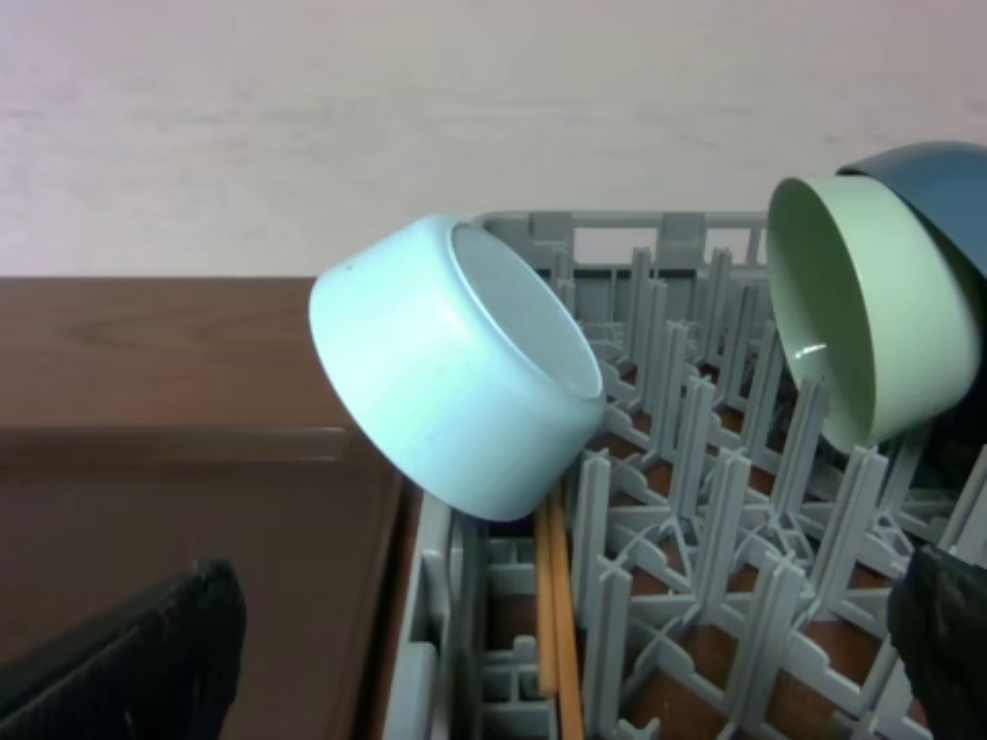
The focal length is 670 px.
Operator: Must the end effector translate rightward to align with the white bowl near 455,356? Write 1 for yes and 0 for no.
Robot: 0
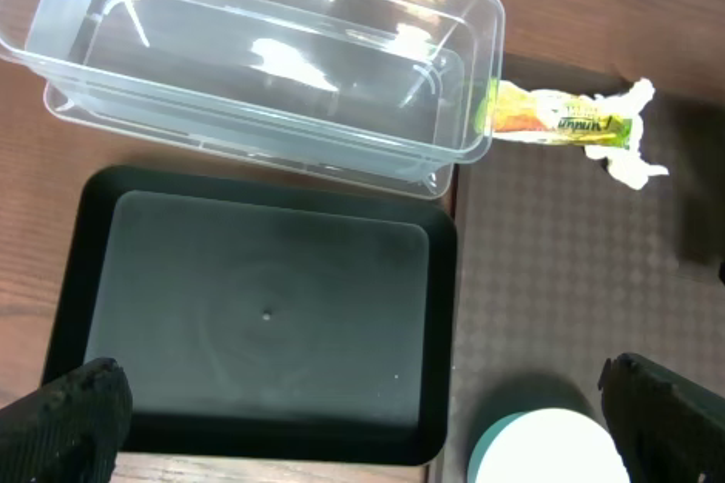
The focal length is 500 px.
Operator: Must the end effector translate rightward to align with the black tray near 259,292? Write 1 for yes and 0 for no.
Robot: 0
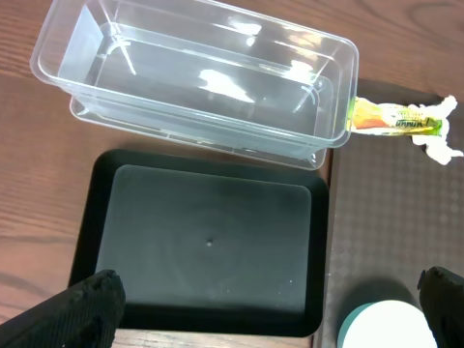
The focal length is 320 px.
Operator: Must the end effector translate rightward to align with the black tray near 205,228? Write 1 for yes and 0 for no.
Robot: 0
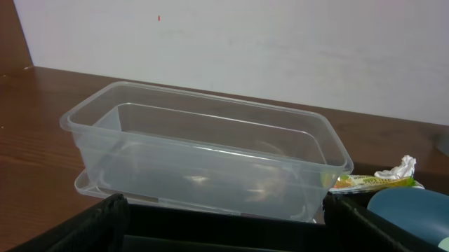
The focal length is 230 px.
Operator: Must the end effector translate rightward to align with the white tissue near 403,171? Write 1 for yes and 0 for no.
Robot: 1
